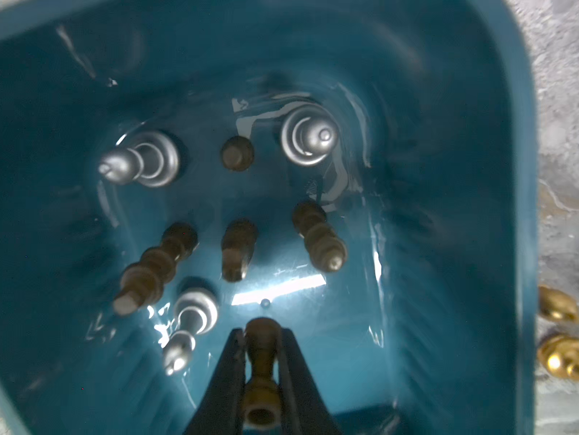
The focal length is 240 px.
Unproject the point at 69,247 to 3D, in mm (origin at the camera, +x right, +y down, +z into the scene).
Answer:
(-96, 12, 96)

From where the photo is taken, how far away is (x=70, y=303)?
0.311 ft

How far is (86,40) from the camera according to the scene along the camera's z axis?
5.5 centimetres

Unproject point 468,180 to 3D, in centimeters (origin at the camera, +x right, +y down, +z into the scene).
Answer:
(5.0, -1.0, 7.4)

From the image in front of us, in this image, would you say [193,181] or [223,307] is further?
[223,307]

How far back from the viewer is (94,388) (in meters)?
0.10

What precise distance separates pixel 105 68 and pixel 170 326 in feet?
0.41

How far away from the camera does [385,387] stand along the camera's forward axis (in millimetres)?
160

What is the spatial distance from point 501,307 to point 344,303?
2.96 inches

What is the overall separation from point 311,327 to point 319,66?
0.414 ft

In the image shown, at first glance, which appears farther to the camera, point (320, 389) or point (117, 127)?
point (320, 389)

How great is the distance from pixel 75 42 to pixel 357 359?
18.2 centimetres

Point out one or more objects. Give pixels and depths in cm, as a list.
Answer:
- storage box (466, 189): 7.5 cm

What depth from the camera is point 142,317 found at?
0.431ft

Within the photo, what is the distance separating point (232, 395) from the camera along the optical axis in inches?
2.55

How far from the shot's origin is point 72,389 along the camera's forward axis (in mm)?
91

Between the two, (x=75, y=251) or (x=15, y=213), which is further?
(x=75, y=251)

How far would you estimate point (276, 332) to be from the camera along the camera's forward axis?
9.2 centimetres
